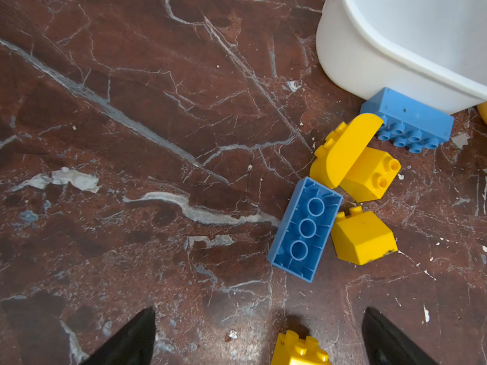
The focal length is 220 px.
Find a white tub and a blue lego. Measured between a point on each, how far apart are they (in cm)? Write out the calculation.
White tub: at (459, 54), depth: about 21.4 cm
Blue lego: at (295, 252), depth: about 16.3 cm
Offset across the image: about 23.8 cm
Depth offset = 21.4 - 16.3 = 5.1 cm
Straight-line distance = sqrt(offset across the image^2 + depth offset^2) = sqrt(23.8^2 + 5.1^2) = 24.3 cm
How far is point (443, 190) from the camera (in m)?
0.21
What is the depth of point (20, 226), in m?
0.15
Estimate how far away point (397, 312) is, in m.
0.19
